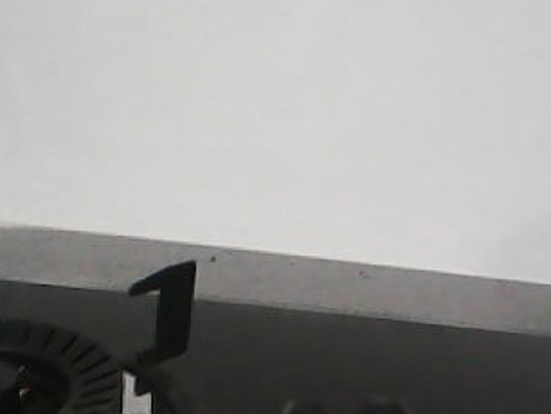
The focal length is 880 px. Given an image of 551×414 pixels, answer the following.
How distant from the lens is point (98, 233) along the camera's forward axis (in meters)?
0.593

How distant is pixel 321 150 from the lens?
58.1 cm

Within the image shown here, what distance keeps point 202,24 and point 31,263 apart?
0.176 metres

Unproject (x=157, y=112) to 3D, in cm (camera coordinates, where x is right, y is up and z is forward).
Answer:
(-7.4, 6.0, 56.9)

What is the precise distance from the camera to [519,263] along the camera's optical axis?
24.10 inches

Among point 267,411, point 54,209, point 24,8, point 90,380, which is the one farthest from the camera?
point 54,209

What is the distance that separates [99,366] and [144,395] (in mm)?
34

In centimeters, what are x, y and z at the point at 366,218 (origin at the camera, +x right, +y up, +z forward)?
(6.2, -0.8, 59.8)

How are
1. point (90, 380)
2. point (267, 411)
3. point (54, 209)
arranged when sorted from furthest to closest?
point (54, 209), point (267, 411), point (90, 380)

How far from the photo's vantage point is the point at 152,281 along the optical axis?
0.395 metres

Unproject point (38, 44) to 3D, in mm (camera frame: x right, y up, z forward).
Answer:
(-142, 98, 552)

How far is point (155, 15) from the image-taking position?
0.549m

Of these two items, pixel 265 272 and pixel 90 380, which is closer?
pixel 90 380

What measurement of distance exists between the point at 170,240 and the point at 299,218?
87 mm

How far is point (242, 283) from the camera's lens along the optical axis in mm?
549

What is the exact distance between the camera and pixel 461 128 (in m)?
0.578

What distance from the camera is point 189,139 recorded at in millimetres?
576

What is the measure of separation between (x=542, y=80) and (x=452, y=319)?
0.168 meters

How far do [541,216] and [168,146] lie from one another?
257mm

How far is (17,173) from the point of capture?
58.0 centimetres

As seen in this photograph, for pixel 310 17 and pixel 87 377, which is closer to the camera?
pixel 87 377

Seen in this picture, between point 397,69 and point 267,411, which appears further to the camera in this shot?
point 397,69

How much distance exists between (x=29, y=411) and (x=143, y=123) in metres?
0.259
